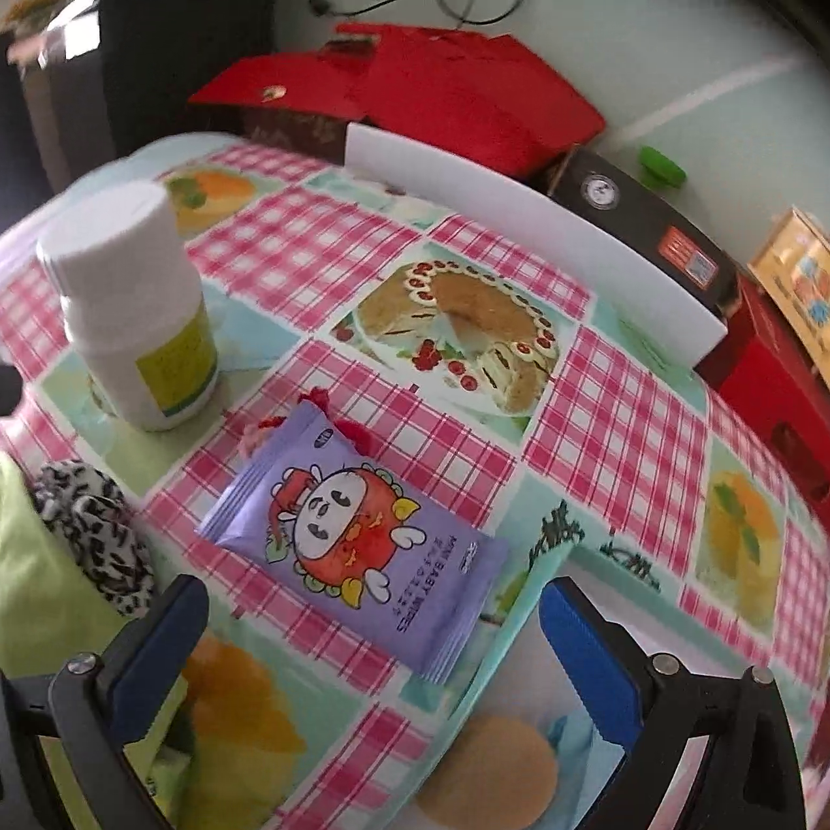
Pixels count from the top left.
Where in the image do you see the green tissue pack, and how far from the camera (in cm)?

not visible

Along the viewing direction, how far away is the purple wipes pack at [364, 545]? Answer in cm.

14

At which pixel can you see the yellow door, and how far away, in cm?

not visible

